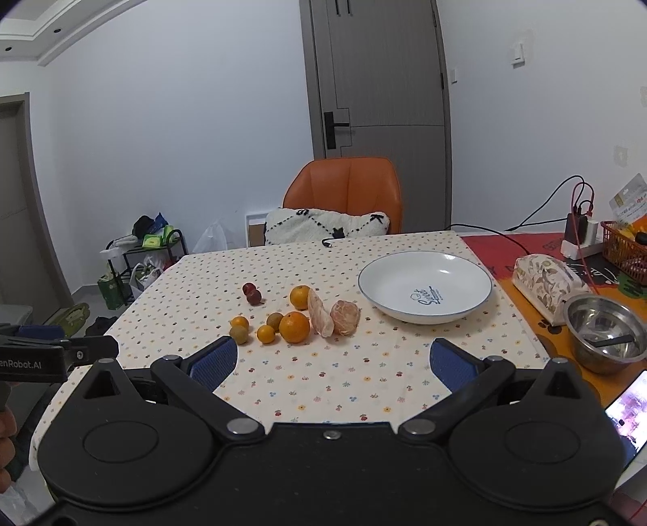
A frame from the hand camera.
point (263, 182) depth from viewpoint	191 centimetres
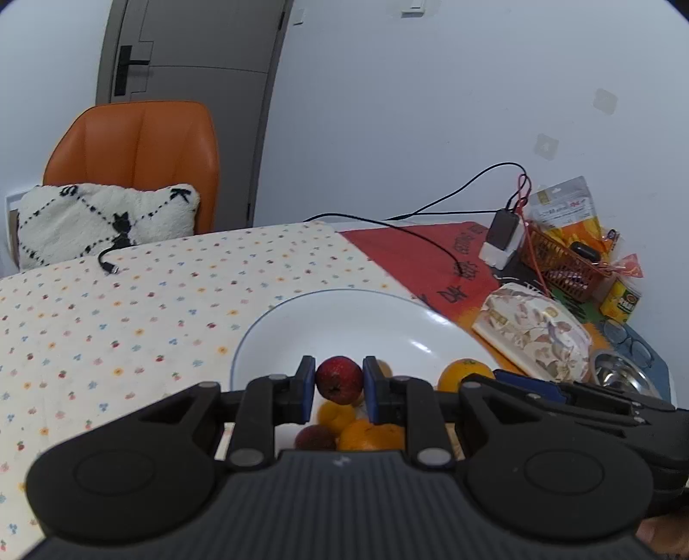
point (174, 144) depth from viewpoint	64 centimetres
